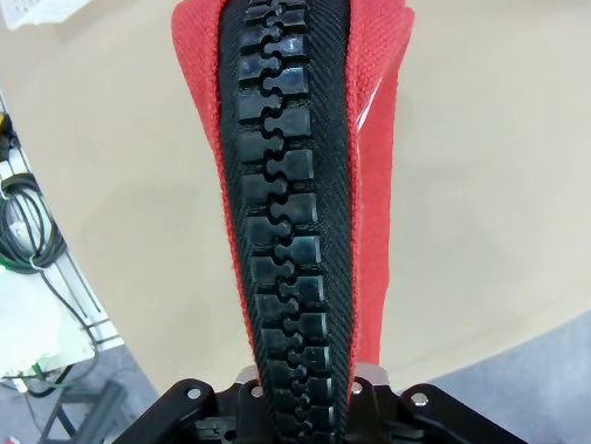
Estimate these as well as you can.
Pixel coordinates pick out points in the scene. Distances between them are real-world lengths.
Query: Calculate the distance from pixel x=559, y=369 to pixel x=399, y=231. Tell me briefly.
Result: 1554 mm or so.
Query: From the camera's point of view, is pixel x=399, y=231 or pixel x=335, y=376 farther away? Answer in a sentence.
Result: Pixel x=399, y=231 is further.
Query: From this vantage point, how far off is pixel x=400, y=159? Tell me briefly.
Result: Somewhere near 362 mm.
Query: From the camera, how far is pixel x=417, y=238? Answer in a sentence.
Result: It's about 381 mm away.
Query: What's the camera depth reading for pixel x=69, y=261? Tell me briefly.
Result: About 566 mm from the camera.
